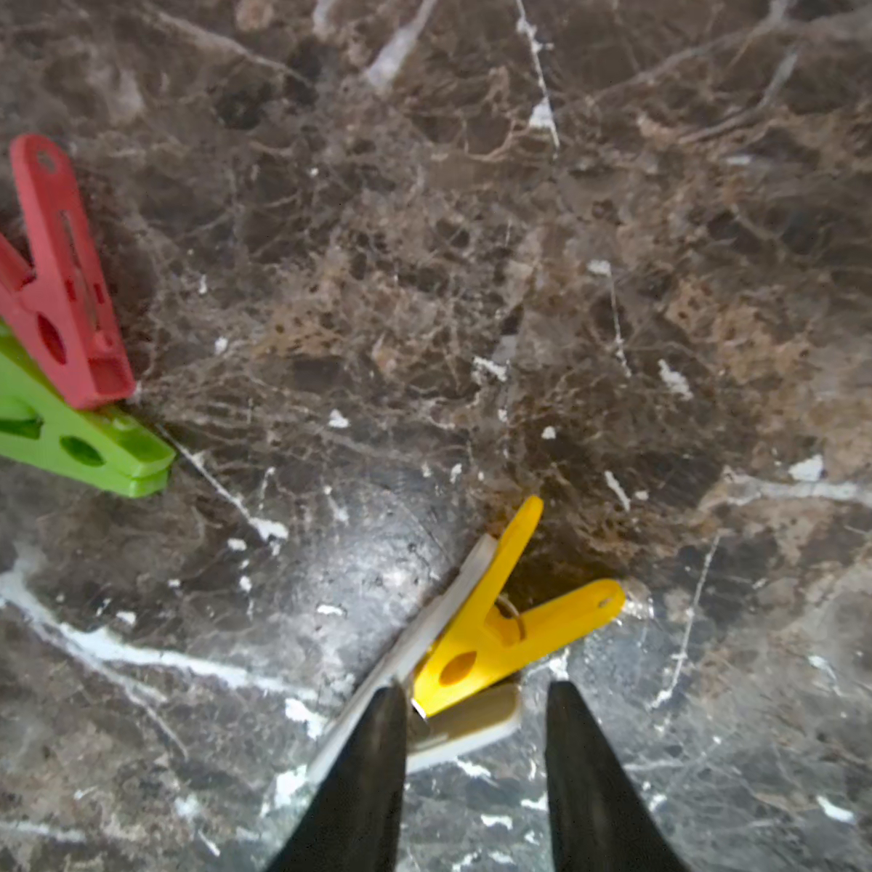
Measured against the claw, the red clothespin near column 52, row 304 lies left.
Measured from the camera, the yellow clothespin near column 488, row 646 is 11 centimetres away.
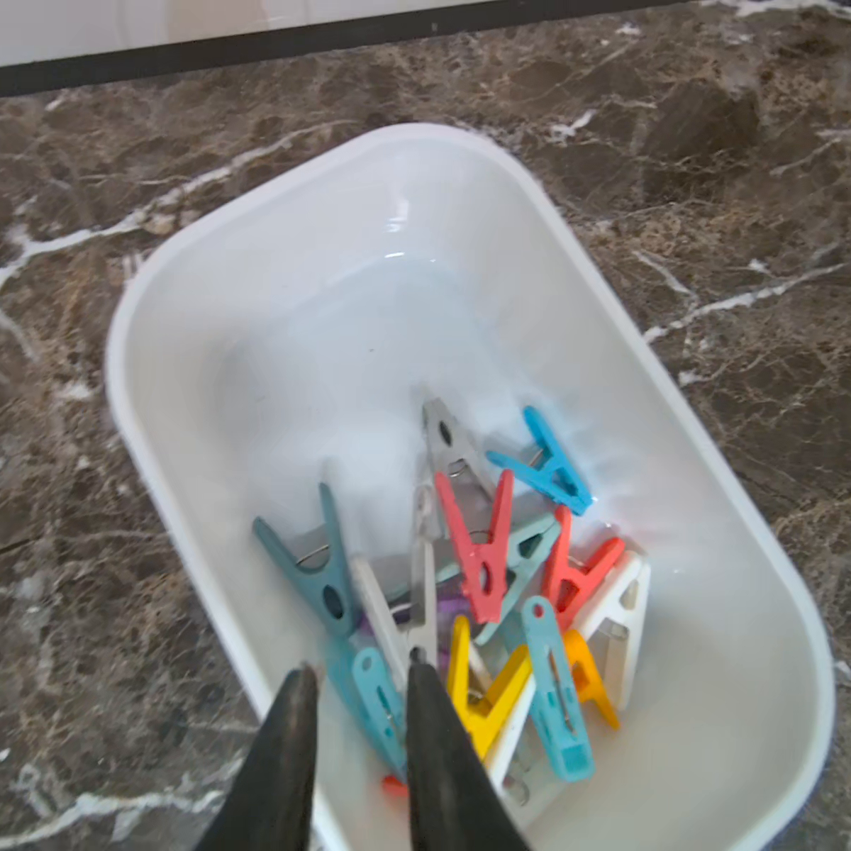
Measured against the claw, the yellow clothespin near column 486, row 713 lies right.
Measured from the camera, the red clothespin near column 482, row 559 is 19 centimetres away.
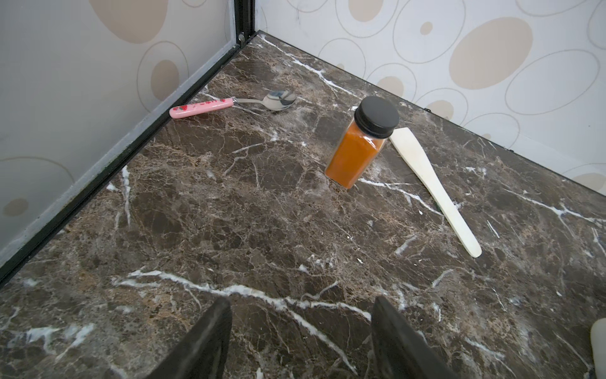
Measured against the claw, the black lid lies right.
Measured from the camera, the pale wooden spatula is 36 centimetres away.
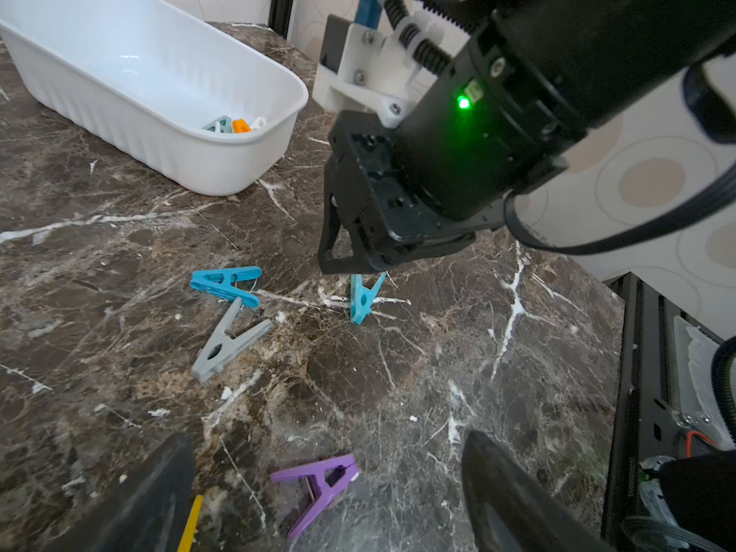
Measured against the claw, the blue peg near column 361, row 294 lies right.
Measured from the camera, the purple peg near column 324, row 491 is 16 centimetres away.
